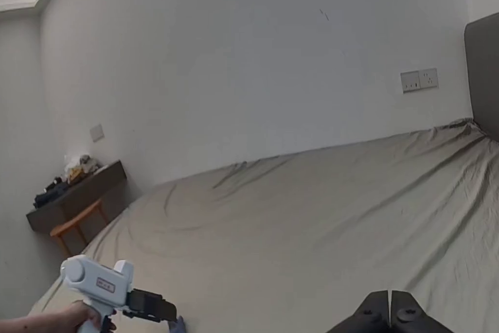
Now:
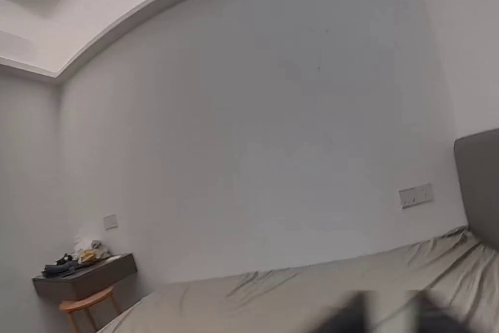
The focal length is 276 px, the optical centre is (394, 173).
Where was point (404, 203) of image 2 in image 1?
[405, 87]
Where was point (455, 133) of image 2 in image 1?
[467, 17]
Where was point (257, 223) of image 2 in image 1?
[245, 110]
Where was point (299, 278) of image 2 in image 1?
[288, 166]
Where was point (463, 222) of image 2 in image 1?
[468, 113]
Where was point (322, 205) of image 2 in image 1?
[315, 87]
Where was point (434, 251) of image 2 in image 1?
[434, 140]
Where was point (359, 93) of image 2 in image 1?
out of view
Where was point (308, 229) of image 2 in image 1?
[299, 114]
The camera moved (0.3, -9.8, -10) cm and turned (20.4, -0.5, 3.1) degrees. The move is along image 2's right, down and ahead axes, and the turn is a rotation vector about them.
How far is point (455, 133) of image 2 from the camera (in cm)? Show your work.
In image 1: (467, 17)
Lens distortion: too large to triangulate
Depth ≈ 147.8 cm
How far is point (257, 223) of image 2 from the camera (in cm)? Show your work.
In image 1: (245, 110)
Lens distortion: too large to triangulate
Depth ≈ 140.5 cm
